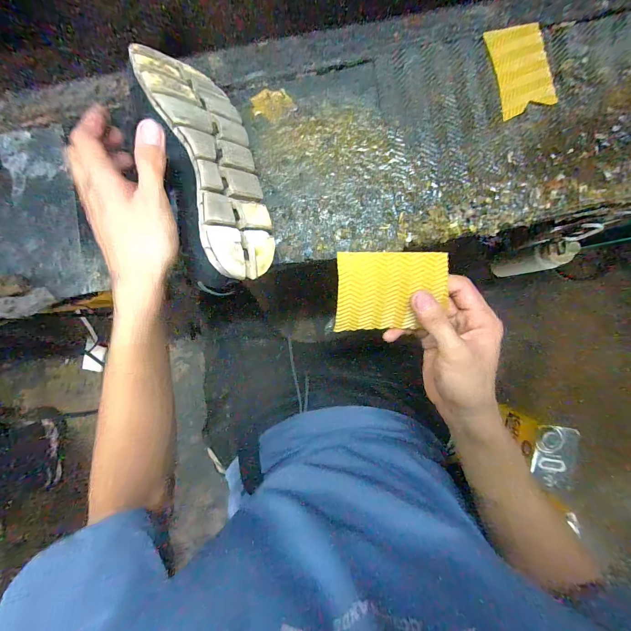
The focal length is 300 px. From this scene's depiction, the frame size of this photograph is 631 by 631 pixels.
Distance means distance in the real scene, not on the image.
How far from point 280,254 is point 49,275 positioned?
29.9 cm

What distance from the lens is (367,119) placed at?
14.89 inches

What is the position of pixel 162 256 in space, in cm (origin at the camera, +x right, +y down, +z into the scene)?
(-13.0, -5.0, 25.7)

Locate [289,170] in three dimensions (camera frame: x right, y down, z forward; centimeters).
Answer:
(-3.3, -18.3, 38.2)

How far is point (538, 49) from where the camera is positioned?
37.0cm

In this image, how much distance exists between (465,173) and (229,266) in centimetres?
30.4

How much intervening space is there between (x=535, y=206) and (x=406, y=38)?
258 mm

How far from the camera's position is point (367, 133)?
1.240 ft

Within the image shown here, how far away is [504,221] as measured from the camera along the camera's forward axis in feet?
1.21

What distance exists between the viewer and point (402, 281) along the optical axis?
11.00 inches

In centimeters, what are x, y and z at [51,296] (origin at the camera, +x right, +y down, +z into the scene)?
(-34.6, -2.5, 39.7)

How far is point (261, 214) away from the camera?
0.34 meters

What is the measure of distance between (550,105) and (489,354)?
33.9cm

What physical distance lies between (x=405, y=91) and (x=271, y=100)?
0.17 metres

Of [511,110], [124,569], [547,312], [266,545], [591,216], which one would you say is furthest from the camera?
[547,312]

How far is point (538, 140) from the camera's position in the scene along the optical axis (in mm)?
368

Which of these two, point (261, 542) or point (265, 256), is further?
point (265, 256)

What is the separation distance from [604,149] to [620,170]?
31mm

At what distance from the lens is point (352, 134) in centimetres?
38.0

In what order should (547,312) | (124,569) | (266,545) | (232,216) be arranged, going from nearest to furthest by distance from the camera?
1. (124,569)
2. (266,545)
3. (232,216)
4. (547,312)

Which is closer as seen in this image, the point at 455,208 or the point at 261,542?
the point at 261,542

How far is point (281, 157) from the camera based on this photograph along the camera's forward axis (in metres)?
0.38

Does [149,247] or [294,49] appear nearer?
[149,247]
